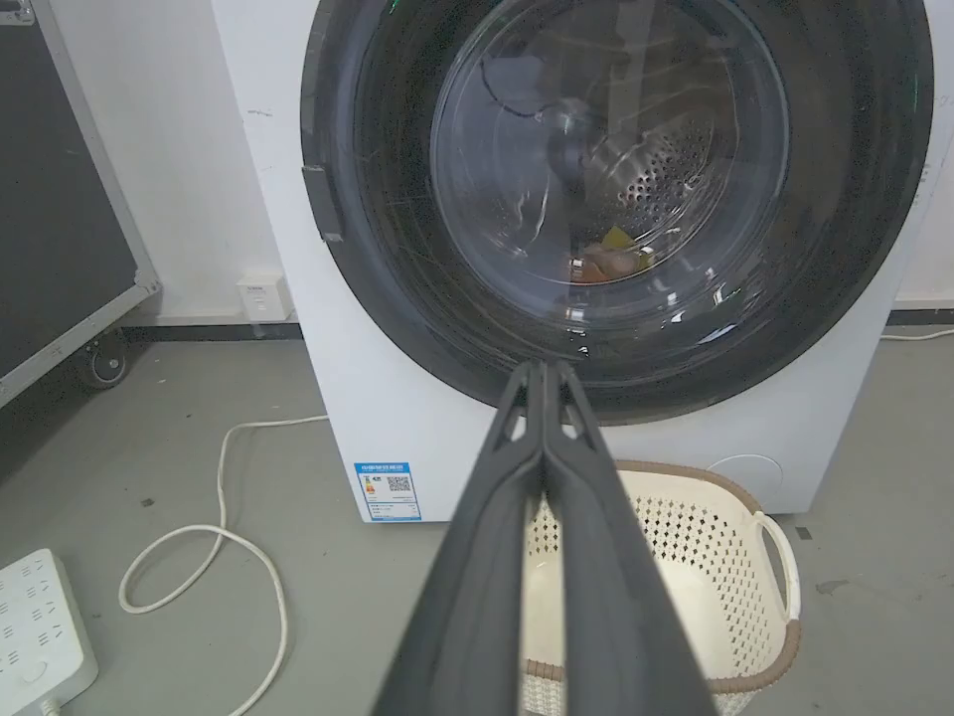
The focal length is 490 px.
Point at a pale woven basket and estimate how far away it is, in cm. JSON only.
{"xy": [709, 528], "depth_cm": 58.7}
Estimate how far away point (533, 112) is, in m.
0.431
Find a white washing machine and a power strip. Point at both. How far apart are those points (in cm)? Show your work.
White washing machine: pixel (594, 182), depth ~ 46.9 cm
Power strip: pixel (38, 662), depth ~ 51.2 cm
Gap in the image plane ~ 81.7 cm
Depth gap = 51.2 - 46.9 = 4.3 cm
Straight-line distance = sqrt(gap in the image plane**2 + depth gap**2) = sqrt(81.7**2 + 4.3**2) = 81.8 cm
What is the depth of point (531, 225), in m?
0.489
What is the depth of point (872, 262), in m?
0.422
